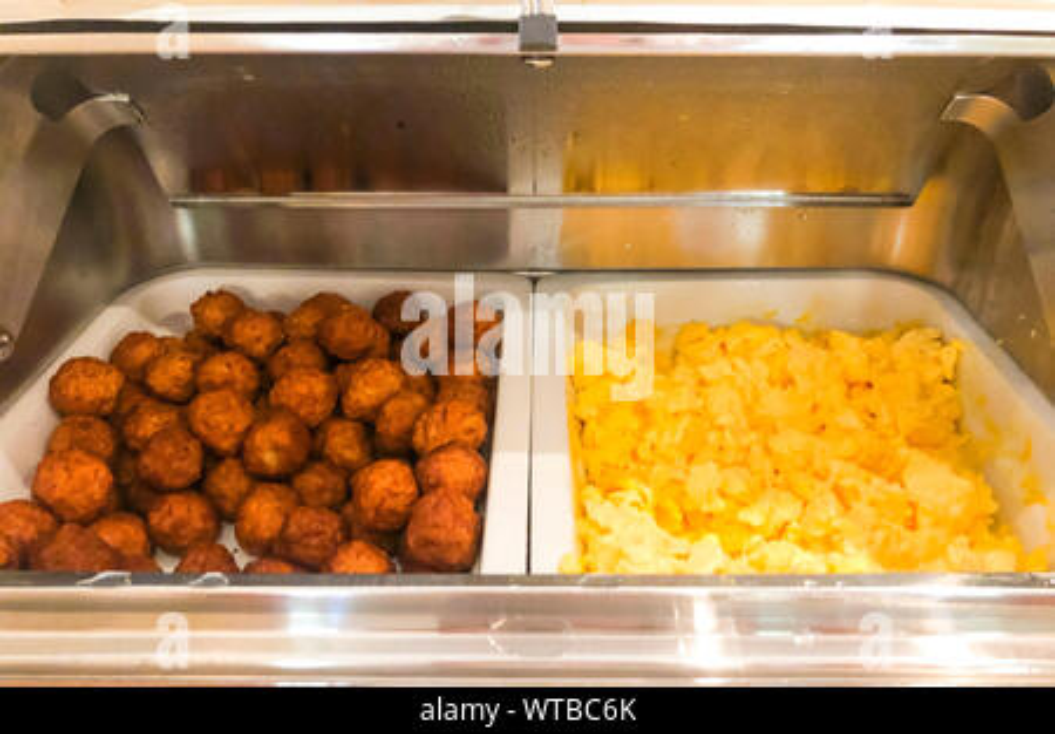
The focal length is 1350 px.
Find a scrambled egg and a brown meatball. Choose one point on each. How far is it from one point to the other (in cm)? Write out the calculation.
Scrambled egg: pixel (779, 456), depth ≈ 70.9 cm
Brown meatball: pixel (76, 552), depth ≈ 61.6 cm
Gap across the image ≈ 34.0 cm
Depth gap = 70.9 - 61.6 = 9.3 cm
Distance = √(gap across the image² + depth gap²) = √(34.0² + 9.3²) = 35.2 cm
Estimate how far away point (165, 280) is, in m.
0.772
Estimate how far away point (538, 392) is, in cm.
70.3
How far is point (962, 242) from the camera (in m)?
0.744
